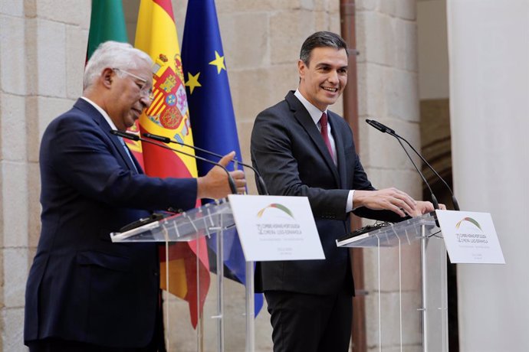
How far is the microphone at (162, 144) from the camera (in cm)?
610.2
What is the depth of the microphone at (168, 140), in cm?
636.7
